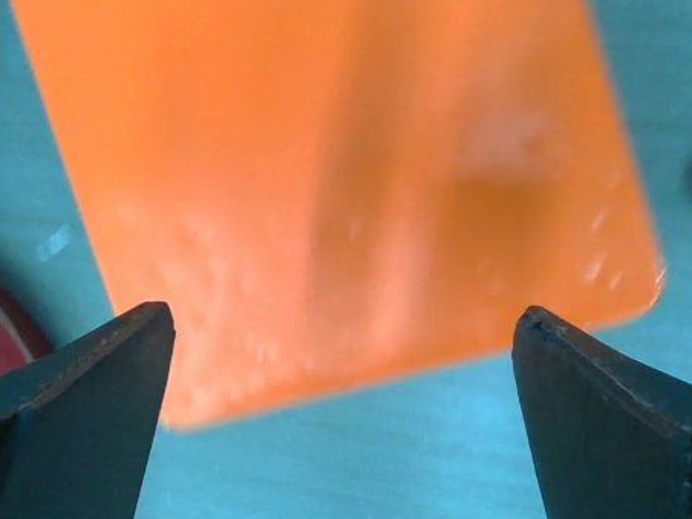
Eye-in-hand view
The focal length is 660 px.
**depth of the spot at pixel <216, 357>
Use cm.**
25.2 centimetres

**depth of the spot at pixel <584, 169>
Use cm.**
20.9 centimetres

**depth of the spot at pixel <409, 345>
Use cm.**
23.2 centimetres

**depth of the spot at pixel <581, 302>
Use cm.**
21.5 centimetres

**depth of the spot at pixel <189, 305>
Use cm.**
25.3 centimetres

